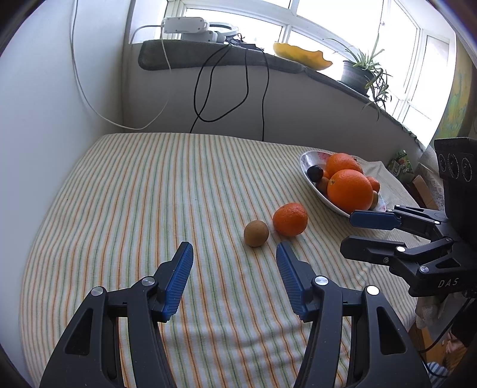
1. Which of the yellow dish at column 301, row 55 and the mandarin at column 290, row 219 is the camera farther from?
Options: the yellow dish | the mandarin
the yellow dish
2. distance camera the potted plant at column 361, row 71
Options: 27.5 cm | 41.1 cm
41.1 cm
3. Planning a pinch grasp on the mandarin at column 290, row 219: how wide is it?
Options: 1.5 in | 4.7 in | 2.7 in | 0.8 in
1.5 in
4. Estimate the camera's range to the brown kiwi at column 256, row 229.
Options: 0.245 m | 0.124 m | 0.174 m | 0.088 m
0.174 m
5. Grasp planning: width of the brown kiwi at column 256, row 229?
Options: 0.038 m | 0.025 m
0.025 m
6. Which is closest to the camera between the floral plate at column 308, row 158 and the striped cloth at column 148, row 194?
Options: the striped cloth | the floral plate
the striped cloth
